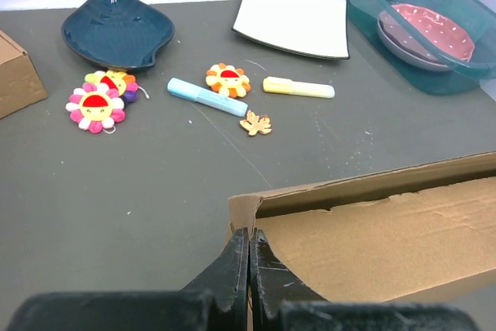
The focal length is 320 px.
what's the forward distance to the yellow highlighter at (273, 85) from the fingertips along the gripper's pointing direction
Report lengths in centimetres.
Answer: About 37.3cm
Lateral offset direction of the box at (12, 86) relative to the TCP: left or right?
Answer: Left
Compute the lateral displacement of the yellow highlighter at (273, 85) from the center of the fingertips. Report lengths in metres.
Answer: Right: 0.035m
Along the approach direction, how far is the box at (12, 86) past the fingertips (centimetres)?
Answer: About 26.2cm
